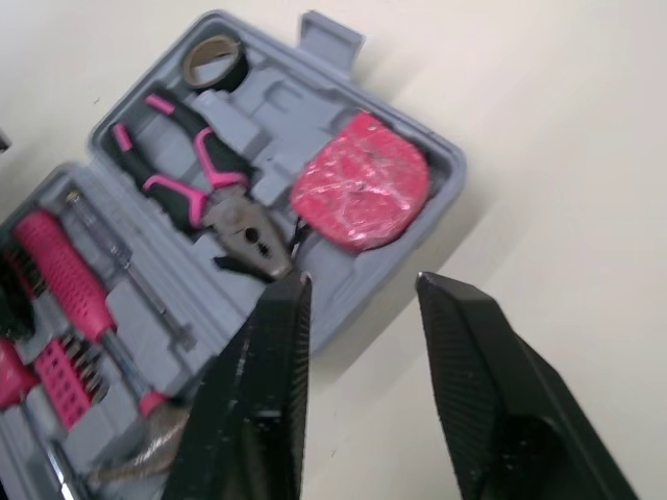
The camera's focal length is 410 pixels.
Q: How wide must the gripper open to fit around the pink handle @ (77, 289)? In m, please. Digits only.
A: 0.022
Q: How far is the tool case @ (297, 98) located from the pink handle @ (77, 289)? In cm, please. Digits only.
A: 15.3
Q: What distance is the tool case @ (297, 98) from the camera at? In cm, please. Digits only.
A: 21.6
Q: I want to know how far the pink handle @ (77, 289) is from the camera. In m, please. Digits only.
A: 0.213
